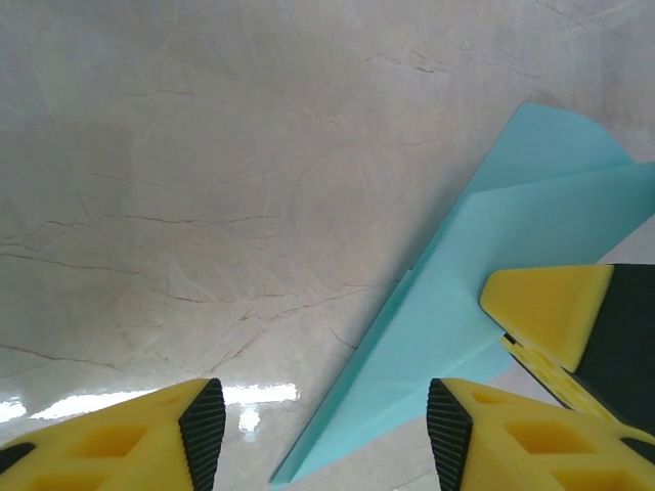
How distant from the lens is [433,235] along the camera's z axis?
0.166 meters

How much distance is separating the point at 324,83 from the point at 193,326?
0.283 ft

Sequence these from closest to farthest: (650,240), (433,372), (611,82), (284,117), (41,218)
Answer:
(41,218) → (284,117) → (433,372) → (611,82) → (650,240)

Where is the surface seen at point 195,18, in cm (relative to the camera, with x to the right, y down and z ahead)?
(-3.3, -6.0, 10.6)

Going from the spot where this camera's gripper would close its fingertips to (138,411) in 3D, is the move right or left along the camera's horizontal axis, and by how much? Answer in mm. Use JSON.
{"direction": "left", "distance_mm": 34}

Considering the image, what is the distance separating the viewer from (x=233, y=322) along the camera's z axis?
4.98 inches

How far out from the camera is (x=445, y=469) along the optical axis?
0.269 feet

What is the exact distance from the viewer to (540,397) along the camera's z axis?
0.239 meters

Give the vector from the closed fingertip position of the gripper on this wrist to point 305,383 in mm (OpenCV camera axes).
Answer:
(-7, 14, 52)

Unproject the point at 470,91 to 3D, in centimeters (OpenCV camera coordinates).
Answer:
(6.1, -6.3, 16.3)

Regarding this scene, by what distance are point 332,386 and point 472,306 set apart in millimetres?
62

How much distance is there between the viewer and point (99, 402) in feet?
0.360

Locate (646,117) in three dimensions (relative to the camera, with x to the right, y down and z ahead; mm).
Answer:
(200, -80, 245)

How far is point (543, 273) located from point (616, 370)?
0.034 meters

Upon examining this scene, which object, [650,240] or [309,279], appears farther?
[650,240]

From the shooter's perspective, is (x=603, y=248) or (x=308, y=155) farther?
(x=603, y=248)

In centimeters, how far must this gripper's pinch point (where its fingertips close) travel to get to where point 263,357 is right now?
4.6

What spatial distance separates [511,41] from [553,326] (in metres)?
0.122

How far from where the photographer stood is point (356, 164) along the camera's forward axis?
140 millimetres

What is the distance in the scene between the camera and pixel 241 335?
0.128 metres

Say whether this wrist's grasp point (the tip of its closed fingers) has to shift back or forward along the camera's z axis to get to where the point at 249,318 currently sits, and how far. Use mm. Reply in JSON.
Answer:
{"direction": "forward", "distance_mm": 36}

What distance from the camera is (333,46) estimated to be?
0.128 metres

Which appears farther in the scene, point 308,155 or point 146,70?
point 308,155

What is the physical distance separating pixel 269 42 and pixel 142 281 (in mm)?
78

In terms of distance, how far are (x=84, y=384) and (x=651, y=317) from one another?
159 millimetres

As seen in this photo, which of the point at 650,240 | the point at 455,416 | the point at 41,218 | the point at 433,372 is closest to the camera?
the point at 455,416

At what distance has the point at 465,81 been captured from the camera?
0.160 meters
